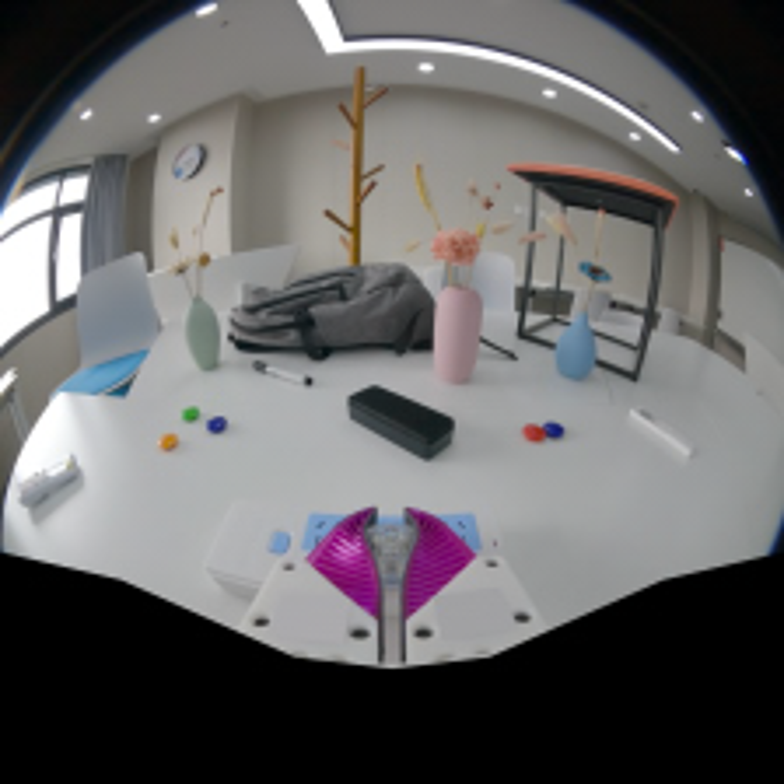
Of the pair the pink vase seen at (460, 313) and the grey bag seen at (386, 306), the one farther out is the grey bag.
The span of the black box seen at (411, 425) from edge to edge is 0.06 m.
